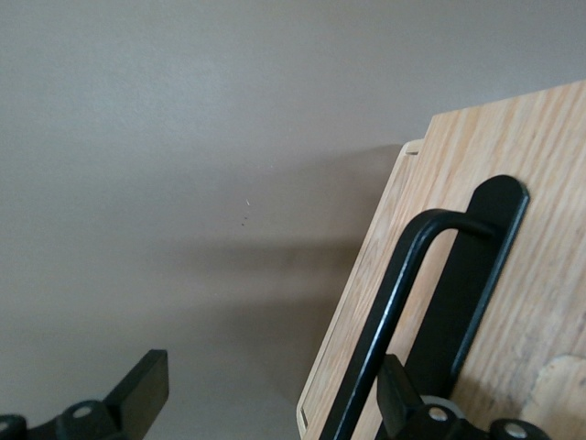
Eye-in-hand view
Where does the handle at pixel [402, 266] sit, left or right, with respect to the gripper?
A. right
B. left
A. right
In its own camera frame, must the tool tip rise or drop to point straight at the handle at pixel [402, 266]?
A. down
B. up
B. up
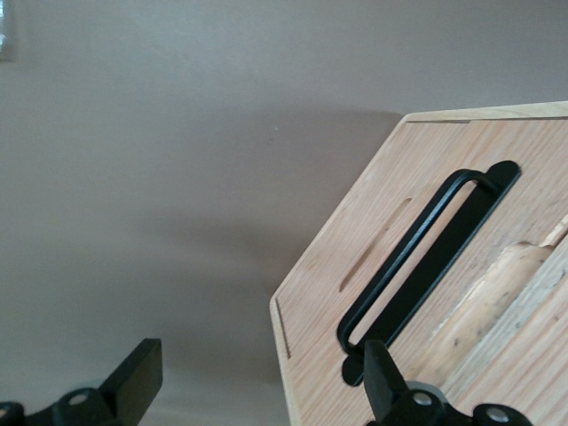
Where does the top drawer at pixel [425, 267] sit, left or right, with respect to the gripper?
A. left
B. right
B. right
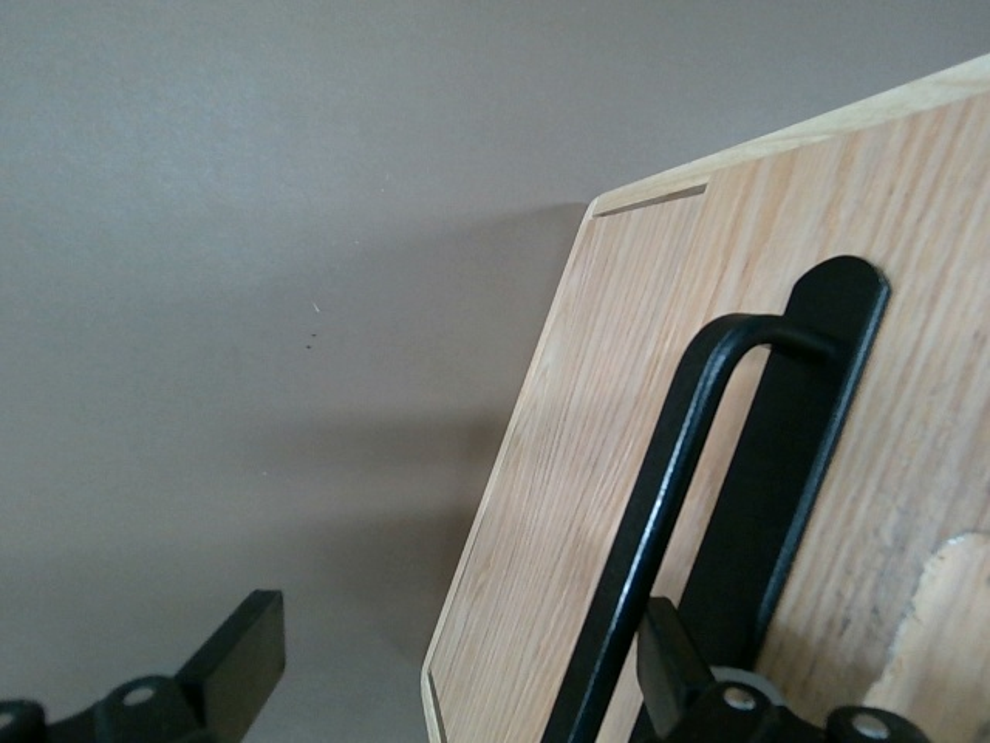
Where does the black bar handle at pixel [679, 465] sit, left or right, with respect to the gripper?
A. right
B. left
A. right
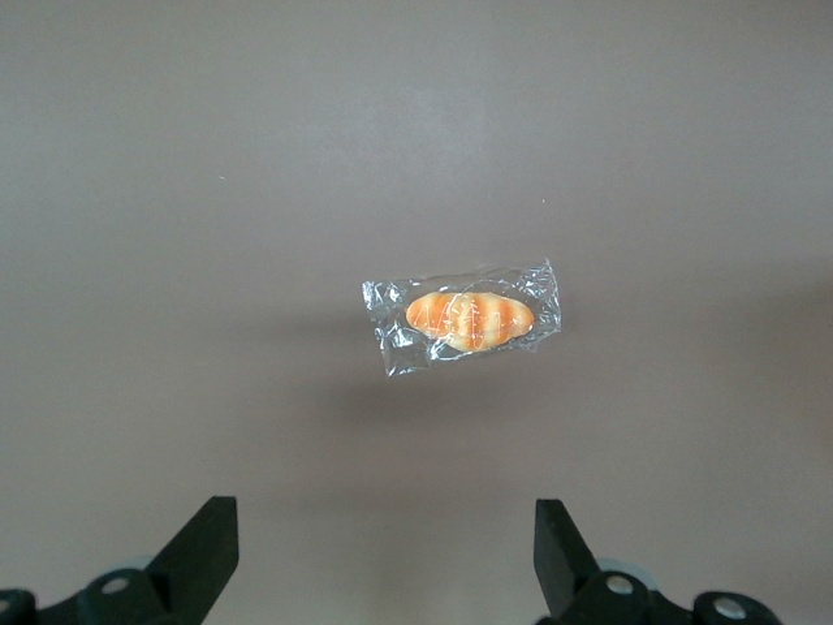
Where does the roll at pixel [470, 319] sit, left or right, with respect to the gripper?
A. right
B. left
A. right
